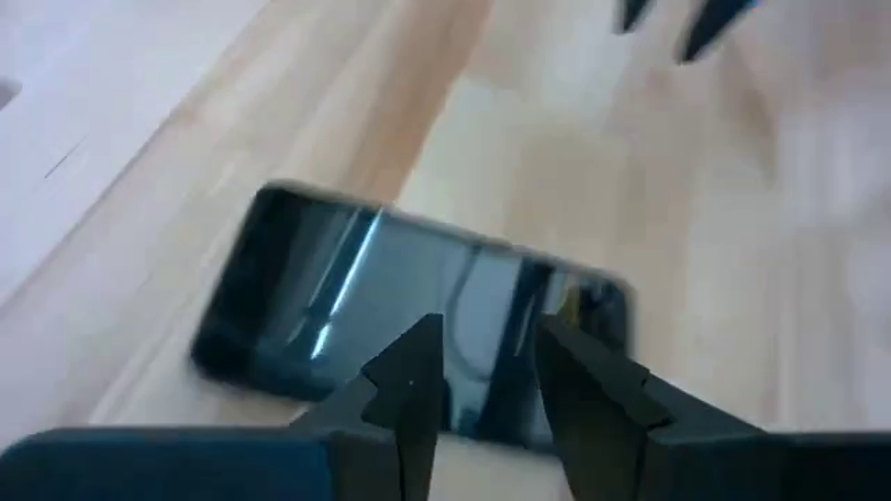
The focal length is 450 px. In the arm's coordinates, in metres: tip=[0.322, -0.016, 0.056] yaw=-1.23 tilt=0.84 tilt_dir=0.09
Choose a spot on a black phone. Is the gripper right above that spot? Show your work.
Black phone: at (341, 270)
Going straight down, the gripper lands at: (434, 379)
Offset right in the image ≈ -0.036 m
Offset up in the image ≈ 0.035 m
Image right, in the arm's axes = (cos(yaw), sin(yaw)) = (cos(-1.23), sin(-1.23)) = (0.334, -0.942)
Image up, in the arm's axes = (-sin(yaw), cos(yaw)) = (0.942, 0.334)
Move = offset right * image right + offset up * image up = -0.036 * (0.334, -0.942) + 0.035 * (0.942, 0.334) = (0.021, 0.046) m
Goal = tip + move = (0.322, -0.016) + (0.021, 0.046) = (0.343, 0.030) m
Distance to move = sqrt(0.021^2 + 0.046^2) = 0.051 m
Lined up (within 0.02 m)? 0.051 >= 0.02, so no
